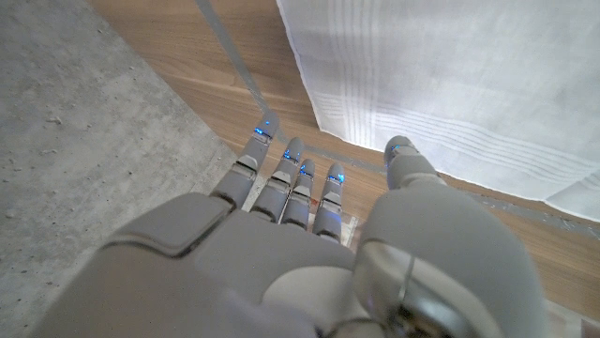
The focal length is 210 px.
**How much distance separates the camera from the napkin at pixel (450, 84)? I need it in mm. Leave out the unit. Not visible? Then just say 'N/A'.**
133

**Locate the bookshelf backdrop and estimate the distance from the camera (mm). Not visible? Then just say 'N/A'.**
N/A

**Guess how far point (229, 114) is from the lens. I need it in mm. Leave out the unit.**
323

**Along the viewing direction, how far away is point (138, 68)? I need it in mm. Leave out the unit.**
299

